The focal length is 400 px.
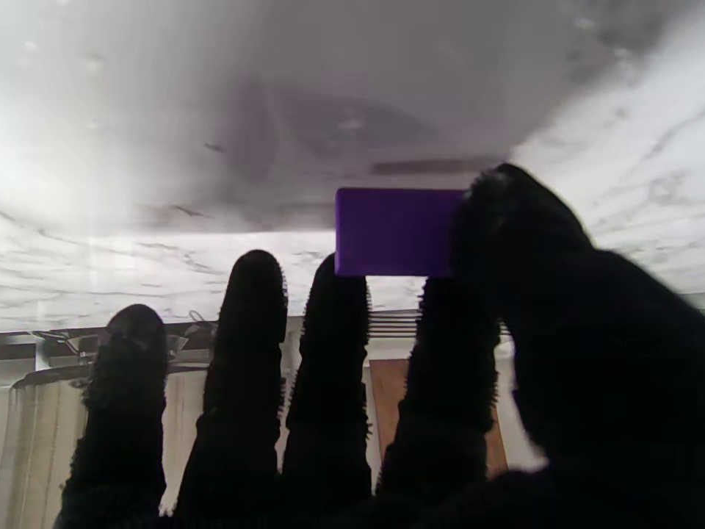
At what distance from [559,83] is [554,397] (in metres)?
0.06

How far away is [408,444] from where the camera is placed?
10.1cm

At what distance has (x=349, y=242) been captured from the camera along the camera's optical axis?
0.09 m

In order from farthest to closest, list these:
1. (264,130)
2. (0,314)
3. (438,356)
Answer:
(0,314), (438,356), (264,130)

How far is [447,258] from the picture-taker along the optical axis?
95mm

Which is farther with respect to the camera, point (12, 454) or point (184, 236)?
point (12, 454)

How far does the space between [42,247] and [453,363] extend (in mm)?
141

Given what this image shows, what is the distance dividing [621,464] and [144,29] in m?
0.08

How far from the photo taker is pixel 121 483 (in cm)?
8.3

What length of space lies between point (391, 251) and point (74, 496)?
0.09 m

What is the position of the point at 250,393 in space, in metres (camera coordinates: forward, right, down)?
(0.092, -0.024, 0.030)

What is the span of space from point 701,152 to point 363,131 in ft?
0.32

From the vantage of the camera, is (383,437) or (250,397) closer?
(250,397)

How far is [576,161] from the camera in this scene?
0.11 meters

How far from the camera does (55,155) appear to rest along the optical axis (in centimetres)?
7.6

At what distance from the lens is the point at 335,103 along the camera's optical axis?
7.3cm

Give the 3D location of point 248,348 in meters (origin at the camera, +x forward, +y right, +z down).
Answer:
(0.096, -0.026, 0.021)

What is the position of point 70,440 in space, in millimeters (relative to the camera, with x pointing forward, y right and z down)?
(423, -324, 202)

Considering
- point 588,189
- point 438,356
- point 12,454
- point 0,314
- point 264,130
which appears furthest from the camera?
point 12,454

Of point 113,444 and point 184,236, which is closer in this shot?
point 113,444

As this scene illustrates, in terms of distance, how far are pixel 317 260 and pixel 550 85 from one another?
13.7cm

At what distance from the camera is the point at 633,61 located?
0.237ft

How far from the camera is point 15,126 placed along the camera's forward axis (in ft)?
0.21
